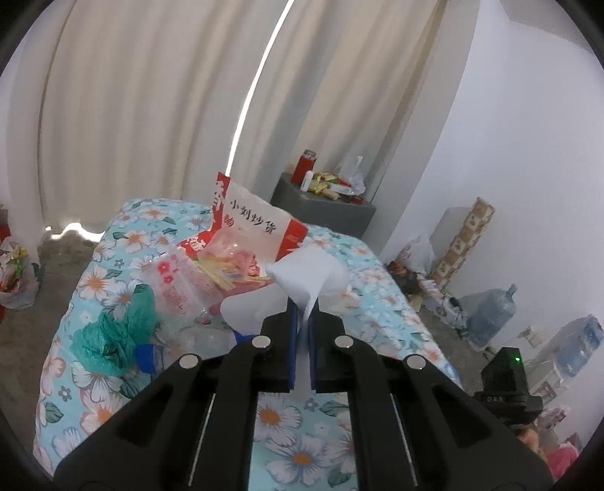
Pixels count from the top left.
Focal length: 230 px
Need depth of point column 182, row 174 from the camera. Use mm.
~977 millimeters
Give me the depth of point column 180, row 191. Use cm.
~101.7 centimeters
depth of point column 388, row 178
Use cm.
~144.1 centimeters
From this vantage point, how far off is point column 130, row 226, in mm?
~341 millimeters
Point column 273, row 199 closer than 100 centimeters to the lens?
No
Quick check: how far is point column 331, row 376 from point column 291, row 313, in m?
~0.033 meters
